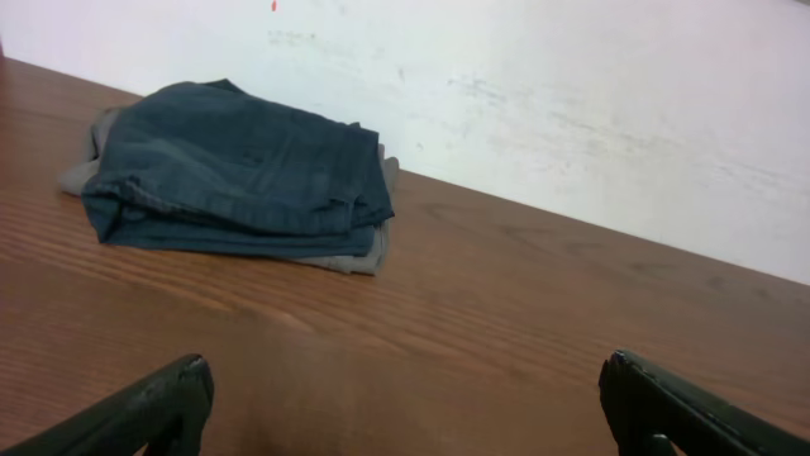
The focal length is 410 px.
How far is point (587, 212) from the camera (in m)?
0.634
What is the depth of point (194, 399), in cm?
8.8
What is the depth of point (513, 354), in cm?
35.4
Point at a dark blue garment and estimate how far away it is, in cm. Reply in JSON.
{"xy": [234, 175], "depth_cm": 38.0}
